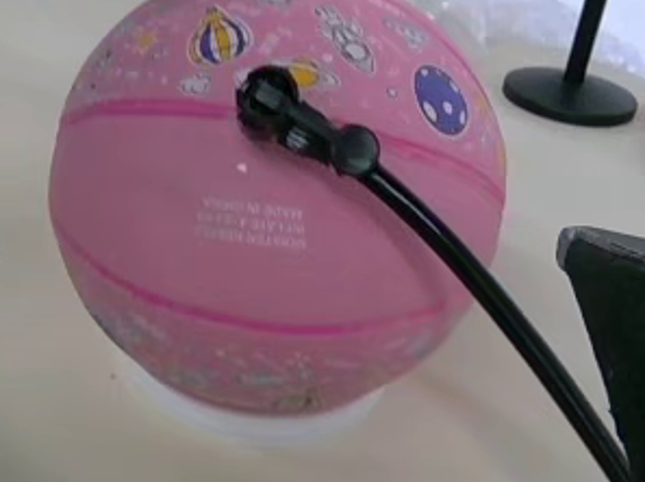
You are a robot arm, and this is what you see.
Please tell me the depth of the black fitting located at x=294, y=118 as seen from the camera.
251 mm
The point at x=142, y=378 closer than the point at x=617, y=257? Reply YES or NO.
NO
Give the 3D distance separating the black fitting located at x=294, y=118 and the point at x=253, y=285.
54 mm
Distance of the point at x=402, y=33 from the lens?
296 mm
What distance separates the point at x=253, y=285 from the camera?
267 mm
what depth is the point at x=448, y=181 at
288 mm
Depth reading at the point at x=300, y=224?
263 mm
